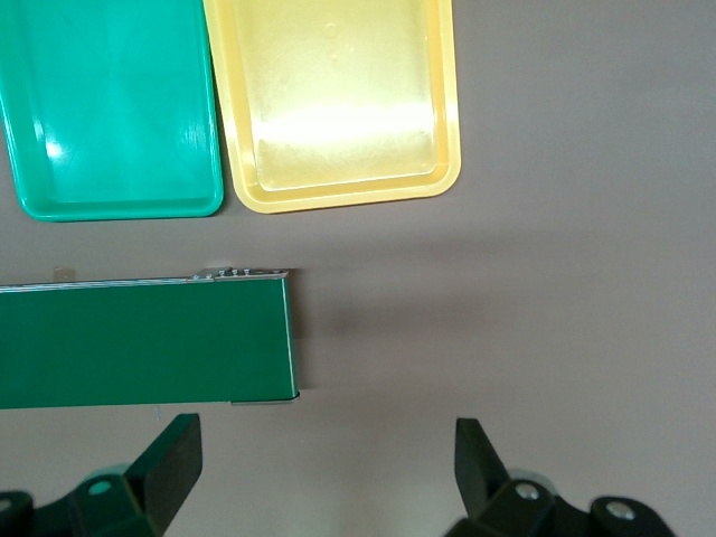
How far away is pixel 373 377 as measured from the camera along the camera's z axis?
0.582m

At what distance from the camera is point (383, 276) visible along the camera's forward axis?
552 millimetres

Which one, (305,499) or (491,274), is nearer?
(491,274)

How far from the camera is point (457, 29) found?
487 mm

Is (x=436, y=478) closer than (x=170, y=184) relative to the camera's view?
No

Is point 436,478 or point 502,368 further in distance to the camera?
point 436,478

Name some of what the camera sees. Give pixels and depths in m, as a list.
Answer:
- yellow tray (336, 101): 0.508 m
- long dark-green conveyor belt (147, 341): 0.505 m
- green tray (113, 101): 0.515 m

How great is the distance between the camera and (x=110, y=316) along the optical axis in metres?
0.499

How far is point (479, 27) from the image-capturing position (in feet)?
1.594

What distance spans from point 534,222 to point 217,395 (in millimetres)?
439

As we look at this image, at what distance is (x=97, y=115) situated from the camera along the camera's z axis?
0.519 metres

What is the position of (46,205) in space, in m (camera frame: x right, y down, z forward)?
(-0.393, -0.081, 0.535)

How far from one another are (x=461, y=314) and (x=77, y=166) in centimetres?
51.7

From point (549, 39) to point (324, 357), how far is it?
46.9 cm

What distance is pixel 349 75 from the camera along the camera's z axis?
50.1cm

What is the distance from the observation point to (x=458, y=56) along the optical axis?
49.3 cm

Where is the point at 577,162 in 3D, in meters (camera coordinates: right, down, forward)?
(0.259, -0.129, 0.514)

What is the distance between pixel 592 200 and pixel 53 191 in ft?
2.199
